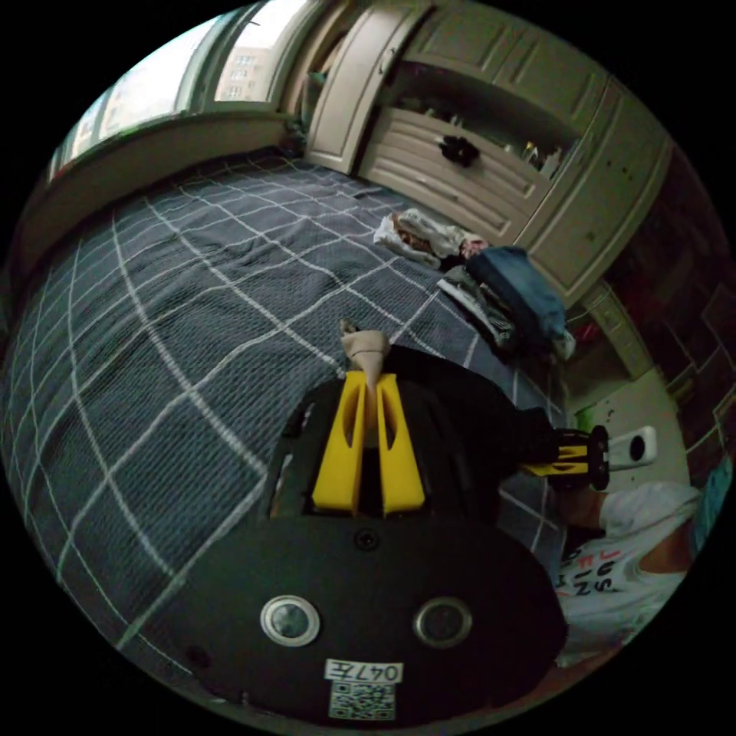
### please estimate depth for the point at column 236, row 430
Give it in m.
It's 0.278m away.

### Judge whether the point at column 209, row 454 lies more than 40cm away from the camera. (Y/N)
N

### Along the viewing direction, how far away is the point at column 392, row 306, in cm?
Roughly 55.8cm.

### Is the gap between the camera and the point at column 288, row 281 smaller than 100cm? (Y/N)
Y

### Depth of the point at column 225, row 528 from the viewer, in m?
That's 0.199m.

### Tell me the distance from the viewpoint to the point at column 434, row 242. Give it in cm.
Estimated at 73.0cm.

